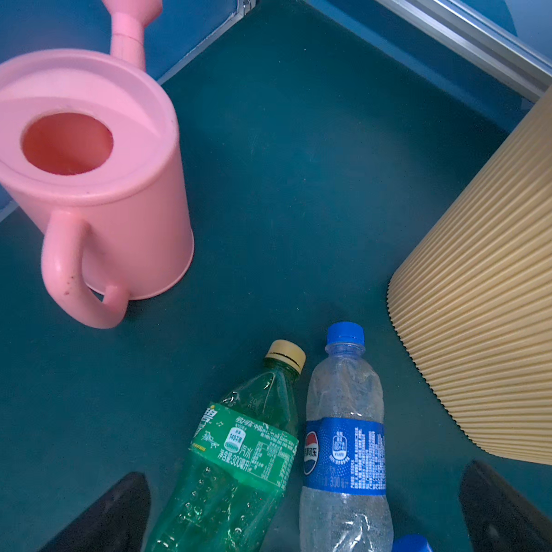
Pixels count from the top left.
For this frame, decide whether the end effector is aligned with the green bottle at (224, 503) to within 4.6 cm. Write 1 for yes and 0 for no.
0
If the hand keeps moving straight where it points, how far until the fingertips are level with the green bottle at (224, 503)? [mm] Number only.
51
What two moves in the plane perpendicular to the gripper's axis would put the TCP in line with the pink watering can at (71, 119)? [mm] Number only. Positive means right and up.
[-115, 94]
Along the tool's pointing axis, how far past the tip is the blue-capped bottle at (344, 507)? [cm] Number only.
5.2
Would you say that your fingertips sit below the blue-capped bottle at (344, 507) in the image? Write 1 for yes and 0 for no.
0
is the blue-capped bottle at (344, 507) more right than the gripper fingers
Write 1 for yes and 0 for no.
1
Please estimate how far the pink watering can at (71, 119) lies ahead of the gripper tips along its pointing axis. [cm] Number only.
12.1
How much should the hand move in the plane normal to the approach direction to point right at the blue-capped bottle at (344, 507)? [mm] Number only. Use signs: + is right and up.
[29, -99]
